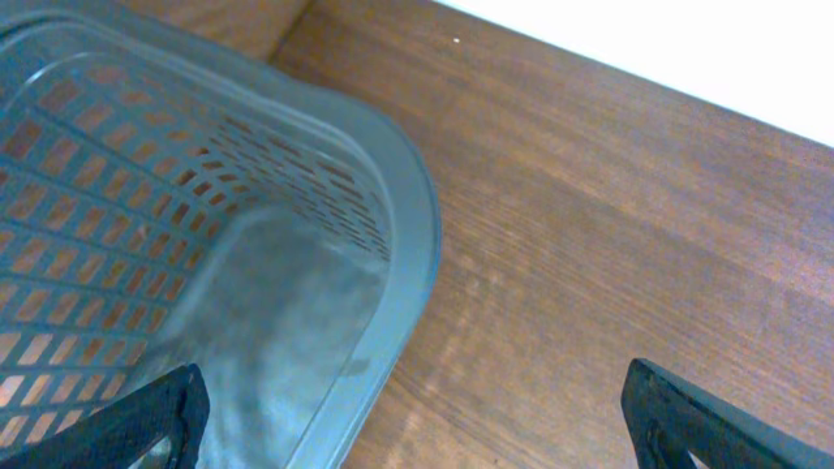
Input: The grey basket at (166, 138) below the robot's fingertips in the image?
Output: No.
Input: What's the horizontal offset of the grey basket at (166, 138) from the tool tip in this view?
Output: Relative to the jaws, the side-to-side position of the grey basket at (166, 138) is 210 mm to the left.
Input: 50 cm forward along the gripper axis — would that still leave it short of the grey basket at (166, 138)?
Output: No
